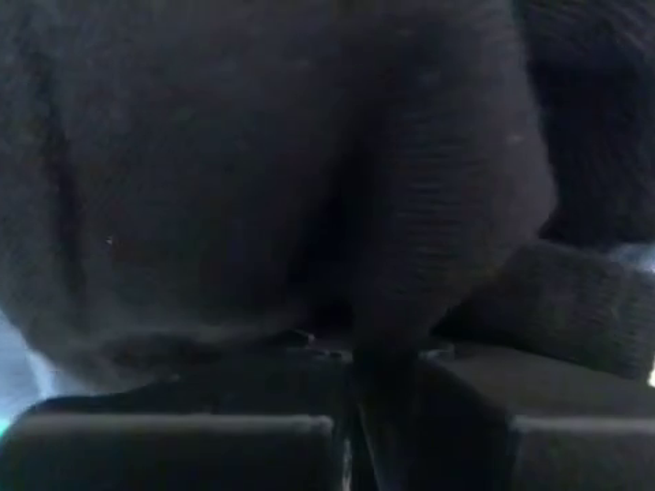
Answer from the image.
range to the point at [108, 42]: 0.073 m.
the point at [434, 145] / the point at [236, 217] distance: 0.038 m.
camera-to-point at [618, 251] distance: 0.088 m.
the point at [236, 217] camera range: 0.085 m.
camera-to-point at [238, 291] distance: 0.093 m.
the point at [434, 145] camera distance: 0.072 m.
